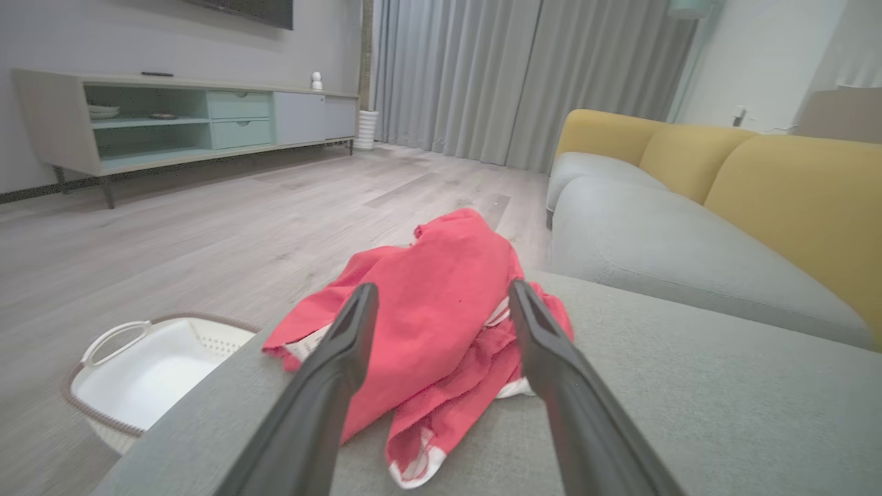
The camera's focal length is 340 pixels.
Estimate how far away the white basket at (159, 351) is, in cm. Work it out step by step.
True size: about 23.5 cm
Endpoints: (87, 417), (201, 313)
Size in pixels = sqrt((201 - 87)^2 + (417 - 313)^2) = 154 px
Depth = focal length * true size / size in pixels = 340 * 23.5 / 154 = 51.9 cm
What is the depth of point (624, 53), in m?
3.07
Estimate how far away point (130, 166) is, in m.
1.34
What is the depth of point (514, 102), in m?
3.48
